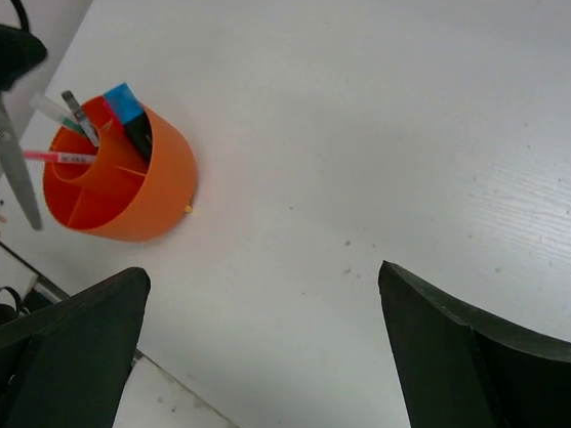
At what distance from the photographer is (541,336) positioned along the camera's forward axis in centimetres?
8.1

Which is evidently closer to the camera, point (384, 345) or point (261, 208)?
point (384, 345)

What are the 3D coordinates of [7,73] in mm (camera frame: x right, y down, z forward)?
(-149, -76, 213)

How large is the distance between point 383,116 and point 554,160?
5.99 inches

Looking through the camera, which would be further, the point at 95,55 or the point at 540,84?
the point at 95,55

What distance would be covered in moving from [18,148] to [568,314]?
0.407 metres

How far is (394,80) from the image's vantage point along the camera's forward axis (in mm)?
411

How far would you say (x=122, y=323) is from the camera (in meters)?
0.124

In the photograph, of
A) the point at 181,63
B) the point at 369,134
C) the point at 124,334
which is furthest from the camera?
the point at 181,63

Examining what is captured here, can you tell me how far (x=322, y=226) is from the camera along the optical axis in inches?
15.79

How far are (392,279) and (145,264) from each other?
1.273 feet

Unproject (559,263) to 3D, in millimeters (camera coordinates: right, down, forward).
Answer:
(219, 40, 325)

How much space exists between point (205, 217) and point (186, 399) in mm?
192

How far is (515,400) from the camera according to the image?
0.065m

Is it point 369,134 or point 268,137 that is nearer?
point 369,134

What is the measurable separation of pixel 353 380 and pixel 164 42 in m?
0.474

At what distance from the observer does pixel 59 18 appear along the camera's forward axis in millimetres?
615

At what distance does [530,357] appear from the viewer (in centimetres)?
6.5

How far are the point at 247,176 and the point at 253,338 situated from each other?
0.171 meters

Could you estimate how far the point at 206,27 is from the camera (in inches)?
20.43

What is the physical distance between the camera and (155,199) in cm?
39.0

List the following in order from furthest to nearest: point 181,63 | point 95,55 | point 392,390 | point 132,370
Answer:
1. point 95,55
2. point 181,63
3. point 132,370
4. point 392,390

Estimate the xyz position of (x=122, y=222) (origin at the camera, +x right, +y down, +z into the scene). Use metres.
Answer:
(-0.156, 0.008, 0.383)
